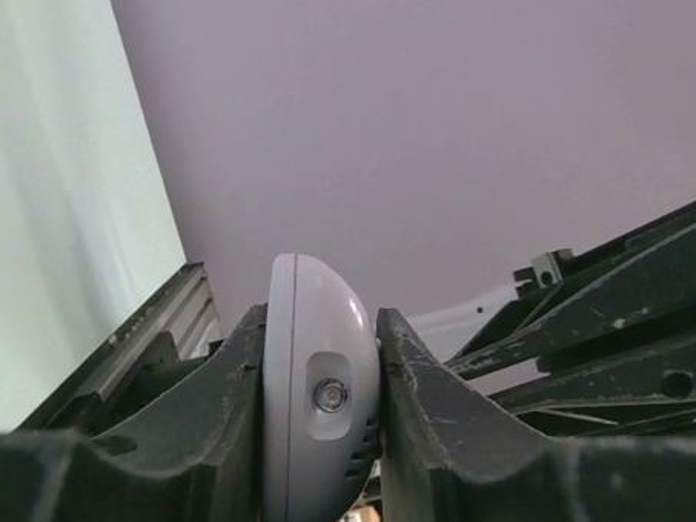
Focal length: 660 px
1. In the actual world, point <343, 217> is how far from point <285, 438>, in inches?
~28.7 inches.
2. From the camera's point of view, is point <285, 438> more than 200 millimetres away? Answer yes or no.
No.
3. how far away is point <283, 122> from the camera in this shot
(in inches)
~31.6 inches.
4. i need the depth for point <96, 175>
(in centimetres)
~58.8 centimetres.
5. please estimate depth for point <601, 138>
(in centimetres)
~79.7 centimetres.
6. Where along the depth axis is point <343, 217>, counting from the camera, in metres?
~0.830 metres.
